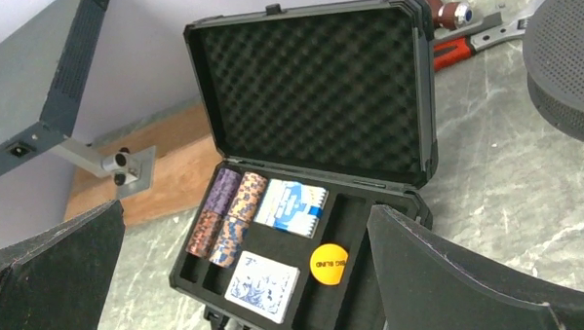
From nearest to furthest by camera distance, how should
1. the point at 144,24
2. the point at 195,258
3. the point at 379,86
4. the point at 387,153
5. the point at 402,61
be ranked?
the point at 402,61 < the point at 379,86 < the point at 387,153 < the point at 195,258 < the point at 144,24

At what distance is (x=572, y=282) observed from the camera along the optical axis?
0.43 metres

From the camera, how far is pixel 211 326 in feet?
1.88

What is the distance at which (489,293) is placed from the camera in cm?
7.5

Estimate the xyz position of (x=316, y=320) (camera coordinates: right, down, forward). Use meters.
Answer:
(0.028, 0.185, 0.507)

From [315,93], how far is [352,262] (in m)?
0.21

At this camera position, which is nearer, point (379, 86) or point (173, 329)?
point (379, 86)

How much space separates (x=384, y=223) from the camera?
131 mm

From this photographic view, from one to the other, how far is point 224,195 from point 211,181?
0.163 ft

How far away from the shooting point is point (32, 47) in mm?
592

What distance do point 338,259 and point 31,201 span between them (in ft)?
2.43

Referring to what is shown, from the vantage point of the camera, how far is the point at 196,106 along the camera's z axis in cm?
82.8

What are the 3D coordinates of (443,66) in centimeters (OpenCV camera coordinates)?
(21.0, -13.8, 60.5)

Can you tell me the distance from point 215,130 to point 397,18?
0.33 m

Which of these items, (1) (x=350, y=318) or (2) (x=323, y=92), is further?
(2) (x=323, y=92)

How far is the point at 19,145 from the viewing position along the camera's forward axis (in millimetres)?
489

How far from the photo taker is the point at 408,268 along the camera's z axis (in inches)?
4.40

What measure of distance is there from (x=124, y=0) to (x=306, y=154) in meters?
0.39

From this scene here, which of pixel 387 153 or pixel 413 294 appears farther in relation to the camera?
pixel 387 153

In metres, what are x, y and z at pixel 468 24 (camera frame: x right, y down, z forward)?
(0.241, -0.193, 0.594)

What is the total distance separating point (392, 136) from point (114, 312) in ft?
1.84

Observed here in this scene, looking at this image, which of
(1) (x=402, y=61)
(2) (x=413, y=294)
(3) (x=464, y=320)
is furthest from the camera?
(1) (x=402, y=61)

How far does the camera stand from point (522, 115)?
52.6 cm
